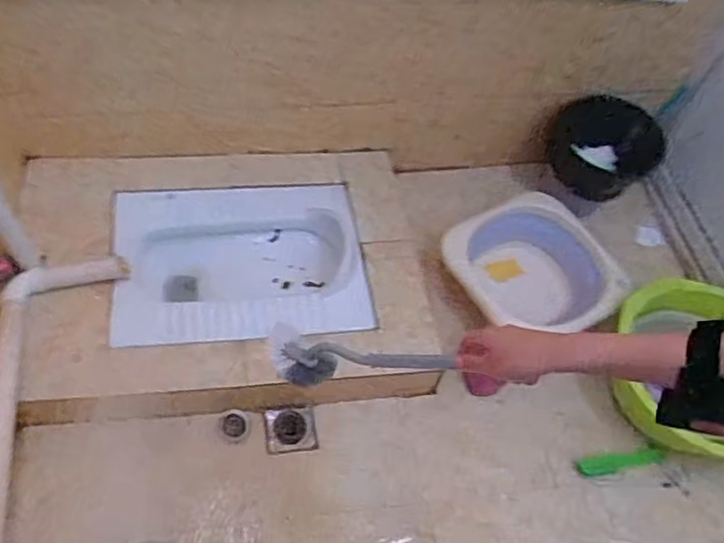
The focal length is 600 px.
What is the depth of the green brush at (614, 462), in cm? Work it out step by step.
Edges: (576, 469), (666, 452)
Actual size across the line of sight ≈ 20.0 cm
Apparent size = √((666 - 576)² + (469 - 452)²) = 92 px
Depth = focal length · actual size / apparent size = 600 · 20.0 / 92 = 130.4 cm
